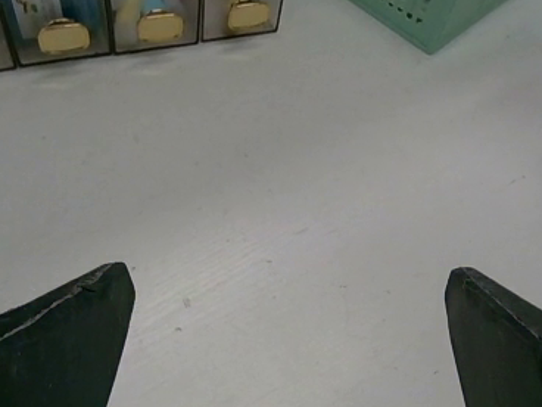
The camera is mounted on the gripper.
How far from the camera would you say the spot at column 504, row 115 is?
~54.4 cm
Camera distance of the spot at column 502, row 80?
~57.4 cm
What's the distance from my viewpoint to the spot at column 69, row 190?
~43.6 cm
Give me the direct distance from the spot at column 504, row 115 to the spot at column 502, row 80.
~5.2 cm
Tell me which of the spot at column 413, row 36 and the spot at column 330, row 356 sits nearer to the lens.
the spot at column 330, row 356
